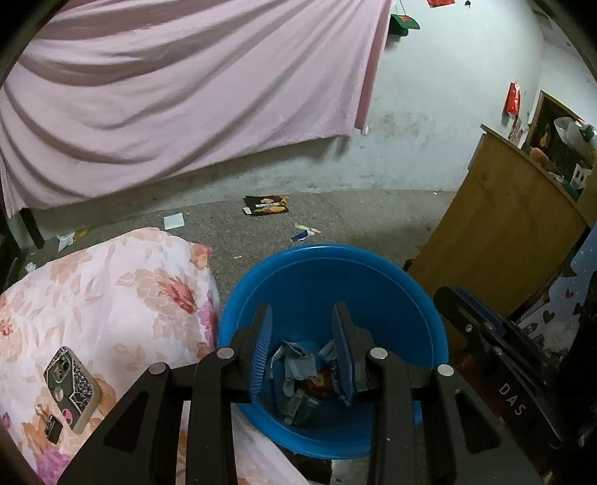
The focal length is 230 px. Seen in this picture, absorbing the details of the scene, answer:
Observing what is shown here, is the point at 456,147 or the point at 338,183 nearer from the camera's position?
the point at 338,183

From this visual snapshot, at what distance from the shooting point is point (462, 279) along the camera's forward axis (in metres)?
0.584

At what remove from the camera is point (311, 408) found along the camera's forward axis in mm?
346

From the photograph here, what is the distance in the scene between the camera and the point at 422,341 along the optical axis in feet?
0.816

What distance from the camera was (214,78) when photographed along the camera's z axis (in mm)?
614

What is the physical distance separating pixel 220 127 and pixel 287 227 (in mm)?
522

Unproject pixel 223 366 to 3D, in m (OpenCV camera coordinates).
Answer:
(-0.026, 0.040, 0.069)

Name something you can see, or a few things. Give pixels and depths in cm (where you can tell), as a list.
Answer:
- dark snack wrapper (267,205): 110.7 cm
- wooden cabinet (504,231)
- binder clip (50,427)
- phone (73,382)
- floral quilt (112,291): 15.8 cm
- small blue-and-white wrapper (304,233): 101.8 cm

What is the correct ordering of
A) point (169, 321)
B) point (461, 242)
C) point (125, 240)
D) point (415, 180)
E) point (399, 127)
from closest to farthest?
point (169, 321) < point (125, 240) < point (461, 242) < point (399, 127) < point (415, 180)

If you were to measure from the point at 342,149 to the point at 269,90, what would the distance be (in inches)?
21.20

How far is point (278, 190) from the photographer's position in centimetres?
117.0

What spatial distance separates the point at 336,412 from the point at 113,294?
0.402 metres

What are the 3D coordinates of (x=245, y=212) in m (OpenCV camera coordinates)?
(-0.256, -0.184, 1.049)

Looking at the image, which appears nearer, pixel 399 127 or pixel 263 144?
pixel 263 144

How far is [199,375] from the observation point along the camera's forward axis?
63 mm

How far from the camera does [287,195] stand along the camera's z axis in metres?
1.201

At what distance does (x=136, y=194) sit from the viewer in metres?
0.832

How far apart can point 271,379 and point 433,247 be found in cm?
63.7
